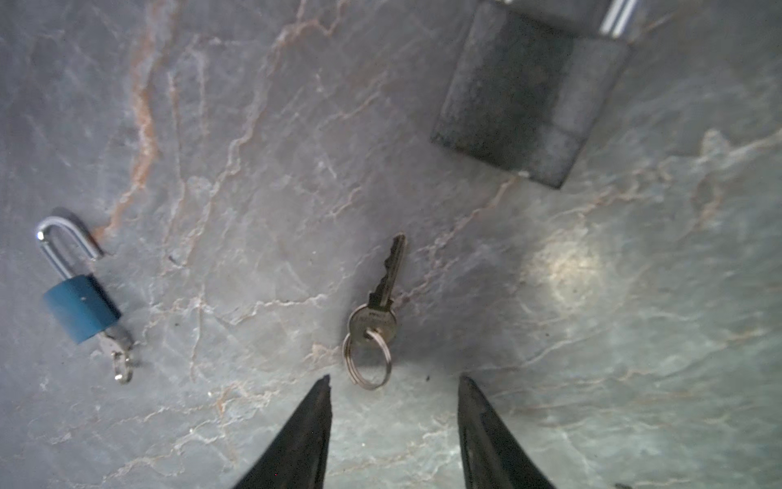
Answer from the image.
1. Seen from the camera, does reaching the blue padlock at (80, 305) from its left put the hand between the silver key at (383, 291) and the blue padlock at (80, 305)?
No
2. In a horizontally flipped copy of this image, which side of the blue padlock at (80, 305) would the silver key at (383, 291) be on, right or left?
Left
